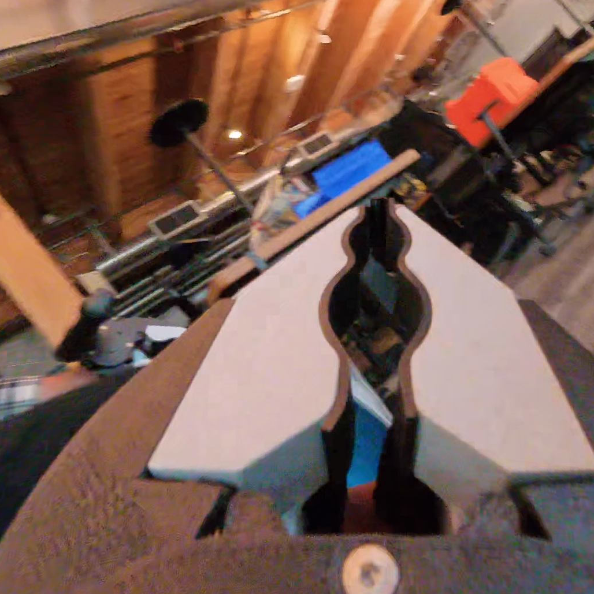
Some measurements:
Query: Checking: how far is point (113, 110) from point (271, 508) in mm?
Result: 5615 mm
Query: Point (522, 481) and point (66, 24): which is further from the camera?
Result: point (66, 24)
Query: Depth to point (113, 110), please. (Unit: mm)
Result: 5009 mm
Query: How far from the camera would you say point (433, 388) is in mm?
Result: 75 mm
